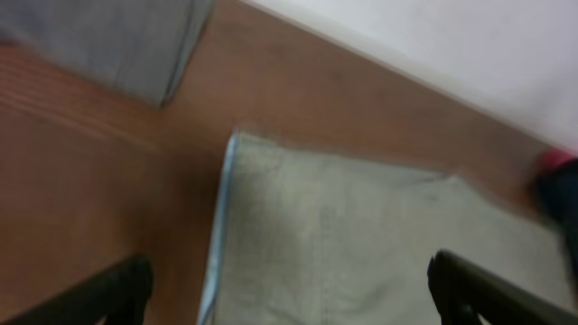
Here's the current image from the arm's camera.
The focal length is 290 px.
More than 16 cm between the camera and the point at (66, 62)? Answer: Yes.
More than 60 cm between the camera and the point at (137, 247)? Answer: No.
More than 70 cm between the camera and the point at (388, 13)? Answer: No.
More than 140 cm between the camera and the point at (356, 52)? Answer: No.
